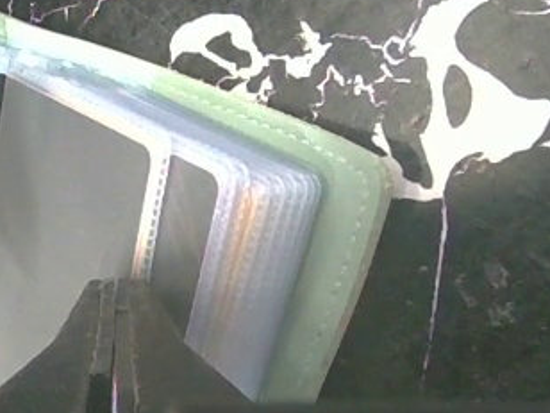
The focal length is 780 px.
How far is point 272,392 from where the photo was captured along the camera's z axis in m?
0.156

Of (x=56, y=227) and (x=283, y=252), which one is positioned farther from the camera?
(x=56, y=227)

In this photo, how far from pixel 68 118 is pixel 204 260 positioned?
4.4cm

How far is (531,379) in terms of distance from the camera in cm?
13.9

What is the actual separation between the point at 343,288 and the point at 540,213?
35 mm

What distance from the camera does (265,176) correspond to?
0.137 metres

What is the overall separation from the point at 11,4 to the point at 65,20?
0.74 inches

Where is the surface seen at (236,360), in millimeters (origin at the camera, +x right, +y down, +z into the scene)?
(-8, 29, 148)

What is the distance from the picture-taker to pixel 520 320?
138 mm

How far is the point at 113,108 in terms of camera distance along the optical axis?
0.490 ft

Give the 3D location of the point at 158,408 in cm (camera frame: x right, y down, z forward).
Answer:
(-1.3, 2.1, 8.2)

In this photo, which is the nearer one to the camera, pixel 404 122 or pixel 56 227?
pixel 404 122

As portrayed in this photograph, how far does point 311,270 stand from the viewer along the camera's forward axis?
14.7 centimetres

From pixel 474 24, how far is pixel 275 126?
1.54 inches

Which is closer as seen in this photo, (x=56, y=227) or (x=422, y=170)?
(x=422, y=170)

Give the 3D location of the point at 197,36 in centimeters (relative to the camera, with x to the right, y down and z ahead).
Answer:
(-1.6, -3.5, 15.8)

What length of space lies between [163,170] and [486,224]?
0.184 feet

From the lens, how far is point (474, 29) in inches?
5.22

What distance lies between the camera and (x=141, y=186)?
14.6 cm

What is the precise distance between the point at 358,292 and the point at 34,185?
7.2 cm

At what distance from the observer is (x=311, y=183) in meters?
0.141
